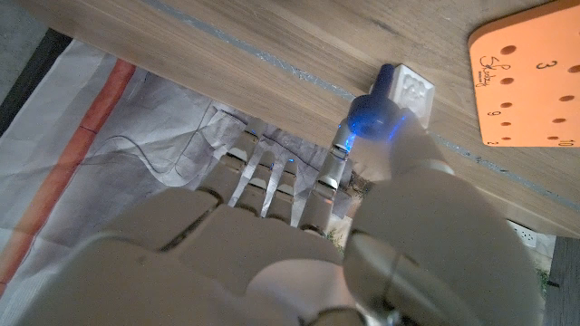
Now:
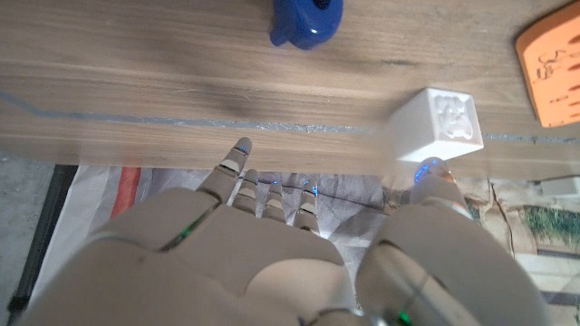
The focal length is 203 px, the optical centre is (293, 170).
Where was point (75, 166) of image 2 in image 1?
[69, 38]
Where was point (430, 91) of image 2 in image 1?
[403, 67]
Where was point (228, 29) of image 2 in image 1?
out of view
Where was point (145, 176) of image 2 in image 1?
[138, 76]
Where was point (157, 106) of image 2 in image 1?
out of view
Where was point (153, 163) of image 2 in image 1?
[150, 65]
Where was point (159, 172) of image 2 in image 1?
[154, 78]
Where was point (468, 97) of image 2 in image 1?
[432, 87]
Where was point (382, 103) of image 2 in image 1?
[366, 68]
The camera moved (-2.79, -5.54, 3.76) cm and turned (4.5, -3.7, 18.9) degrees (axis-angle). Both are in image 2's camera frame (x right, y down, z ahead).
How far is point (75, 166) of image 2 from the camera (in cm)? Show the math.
In image 1: (69, 38)
Lens distortion: small, but non-square pixels can throw off triangulation
Depth ≈ 45.8 cm
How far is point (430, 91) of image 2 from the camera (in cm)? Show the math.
In image 1: (403, 67)
Lens distortion: small, but non-square pixels can throw off triangulation
Depth ≈ 18.8 cm
